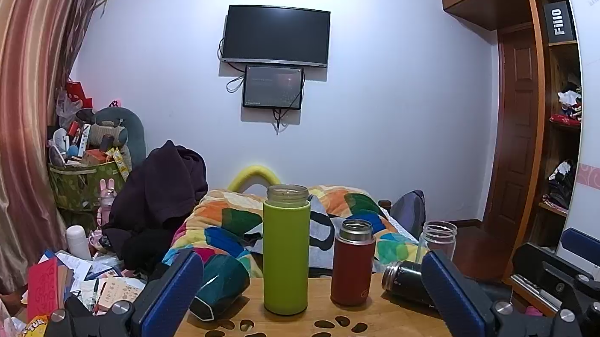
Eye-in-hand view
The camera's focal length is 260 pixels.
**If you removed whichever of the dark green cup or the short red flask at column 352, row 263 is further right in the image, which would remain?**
the dark green cup

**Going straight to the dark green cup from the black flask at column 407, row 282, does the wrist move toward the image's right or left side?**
left

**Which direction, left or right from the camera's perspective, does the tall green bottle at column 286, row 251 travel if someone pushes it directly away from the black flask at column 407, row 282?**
left

